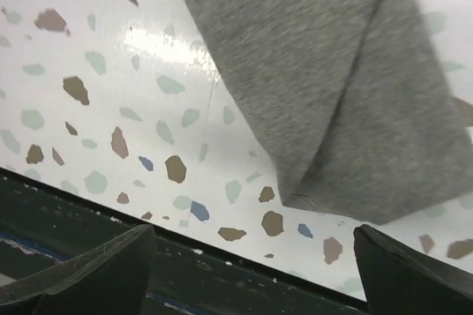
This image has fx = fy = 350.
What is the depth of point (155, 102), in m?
0.203
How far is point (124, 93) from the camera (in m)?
0.205
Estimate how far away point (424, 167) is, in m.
0.181
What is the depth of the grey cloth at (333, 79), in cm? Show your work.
True size ≈ 9.5 cm
Edges: (242, 111), (431, 45)
Size in pixels = √((431 - 242)² + (111 - 45)²) = 200 px
Depth = focal length × true size / size in pixels = 350 × 9.5 / 200 = 16.6 cm
